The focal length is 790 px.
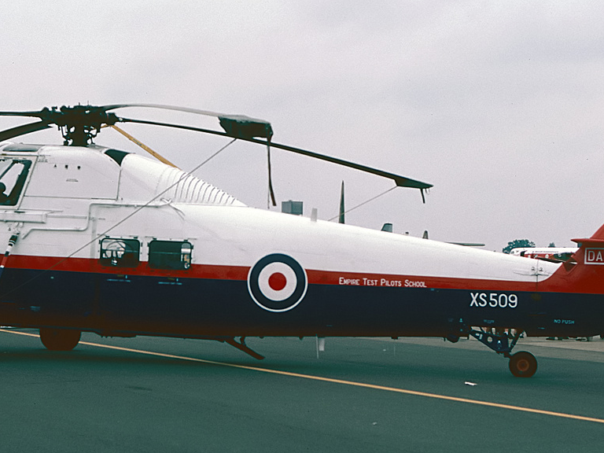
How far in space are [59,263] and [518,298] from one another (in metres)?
8.10

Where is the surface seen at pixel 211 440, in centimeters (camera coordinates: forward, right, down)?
(791, -91, 216)

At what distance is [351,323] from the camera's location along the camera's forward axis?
45.0 feet

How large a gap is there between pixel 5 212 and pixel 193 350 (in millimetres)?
5297

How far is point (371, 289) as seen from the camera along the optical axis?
13.6 m

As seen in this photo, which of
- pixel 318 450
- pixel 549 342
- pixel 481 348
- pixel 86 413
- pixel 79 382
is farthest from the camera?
pixel 549 342

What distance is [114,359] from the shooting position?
49.5ft

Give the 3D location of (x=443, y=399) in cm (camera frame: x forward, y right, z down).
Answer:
(1099, 198, 243)

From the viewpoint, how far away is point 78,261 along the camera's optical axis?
559 inches

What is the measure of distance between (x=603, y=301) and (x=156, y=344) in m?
10.4

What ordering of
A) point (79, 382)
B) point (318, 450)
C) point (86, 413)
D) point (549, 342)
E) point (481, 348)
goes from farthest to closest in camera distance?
point (549, 342) → point (481, 348) → point (79, 382) → point (86, 413) → point (318, 450)

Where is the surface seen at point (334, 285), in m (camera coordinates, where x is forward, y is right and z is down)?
(13.66, 0.56, 1.01)

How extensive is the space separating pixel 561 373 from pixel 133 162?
29.7 ft

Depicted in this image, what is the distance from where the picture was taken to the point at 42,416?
29.0 ft

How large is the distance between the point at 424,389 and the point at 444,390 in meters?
0.31

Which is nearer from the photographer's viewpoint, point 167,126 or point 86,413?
point 86,413

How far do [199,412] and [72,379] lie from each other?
3257 millimetres

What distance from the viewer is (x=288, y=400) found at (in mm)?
10536

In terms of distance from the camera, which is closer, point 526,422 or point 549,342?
point 526,422

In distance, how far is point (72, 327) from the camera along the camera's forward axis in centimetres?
1429

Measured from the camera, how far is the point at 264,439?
8.07 meters

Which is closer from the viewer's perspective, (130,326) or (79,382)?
(79,382)

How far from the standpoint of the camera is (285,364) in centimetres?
1508
